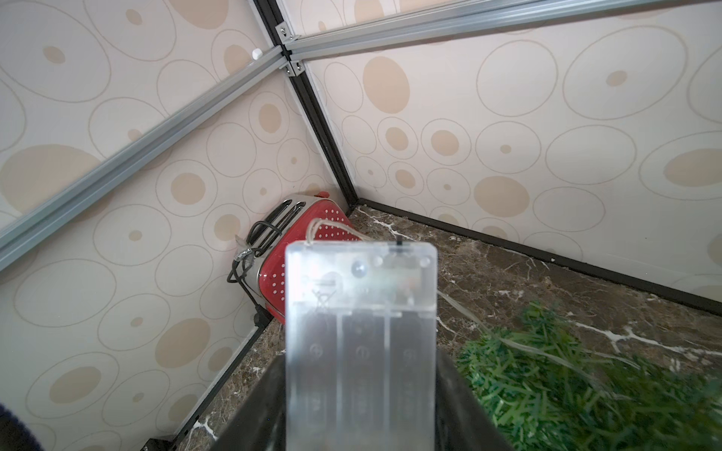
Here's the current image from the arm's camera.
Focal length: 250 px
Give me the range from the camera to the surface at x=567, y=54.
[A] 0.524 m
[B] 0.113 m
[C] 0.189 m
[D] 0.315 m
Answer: D
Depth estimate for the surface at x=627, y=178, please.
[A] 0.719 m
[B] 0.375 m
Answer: B
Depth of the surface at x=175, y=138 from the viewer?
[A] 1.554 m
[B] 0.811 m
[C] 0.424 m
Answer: C
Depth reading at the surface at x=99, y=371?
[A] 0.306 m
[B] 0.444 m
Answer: B
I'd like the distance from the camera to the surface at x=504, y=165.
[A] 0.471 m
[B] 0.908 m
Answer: A
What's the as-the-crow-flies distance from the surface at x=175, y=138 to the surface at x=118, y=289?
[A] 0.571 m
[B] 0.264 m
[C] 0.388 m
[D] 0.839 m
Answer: B
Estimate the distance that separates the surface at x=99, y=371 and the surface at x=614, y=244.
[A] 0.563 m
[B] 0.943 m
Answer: B
